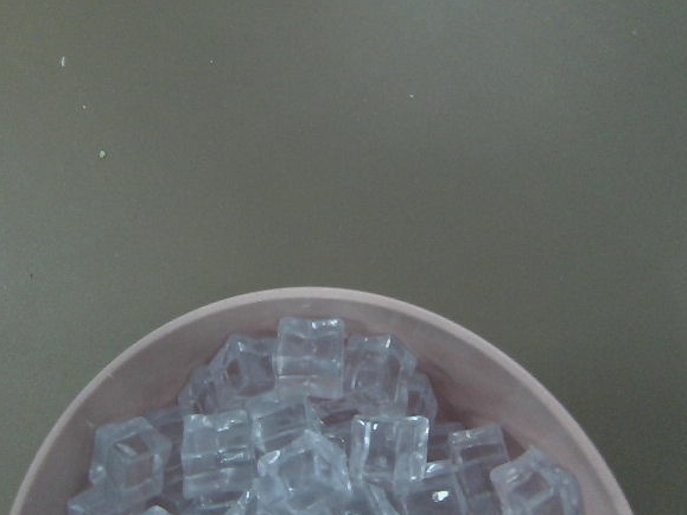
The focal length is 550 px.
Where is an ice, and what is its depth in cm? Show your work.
Location: (309, 360)
Endpoints: (307, 393), (310, 319)
Size in the image = √((310 − 307)² + (393 − 319)²) = 74 px
Physical size ≈ 2.8 cm
Depth = focal length × physical size / size in the image = 550 × 2.8 / 74 = 20.8 cm
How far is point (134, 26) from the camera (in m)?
0.333
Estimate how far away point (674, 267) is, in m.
0.250
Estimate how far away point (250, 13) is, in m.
0.320
